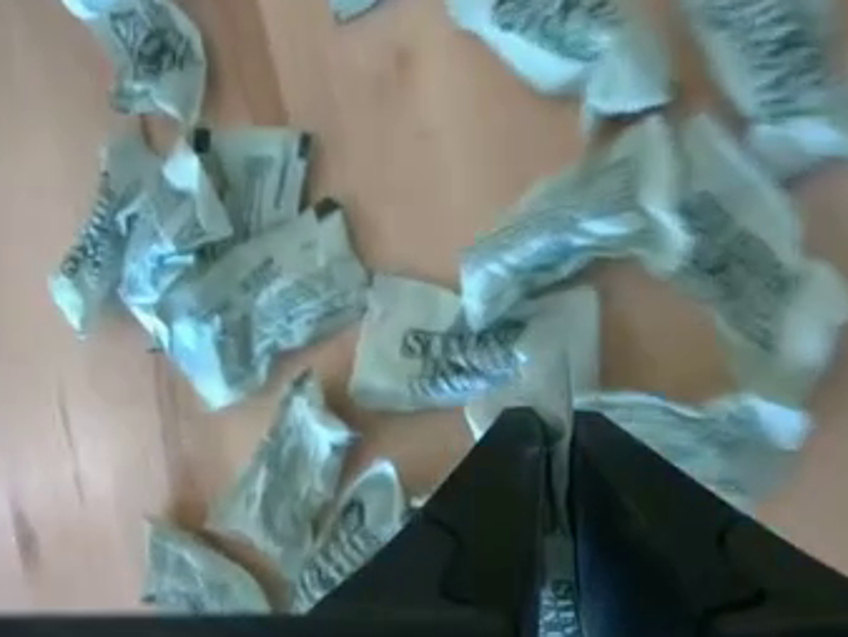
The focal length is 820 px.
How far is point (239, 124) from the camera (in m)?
0.21
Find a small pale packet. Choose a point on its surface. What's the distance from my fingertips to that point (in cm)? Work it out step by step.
Where the fingertips would meet: at (556, 445), depth: about 11.0 cm
Small pale packet: at (593, 216), depth: about 16.2 cm
Forward = object depth - fingertip depth = 16.2 - 11.0 = 5.2 cm
Right of the fingertips: about 1.2 cm
Down from the fingertips: about -3.6 cm
Total distance = sqrt(forward^2 + right^2 + down^2) = sqrt(5.2^2 + 1.2^2 + (-3.6)^2) = 6.4 cm
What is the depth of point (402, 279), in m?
0.19
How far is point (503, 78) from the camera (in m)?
0.18
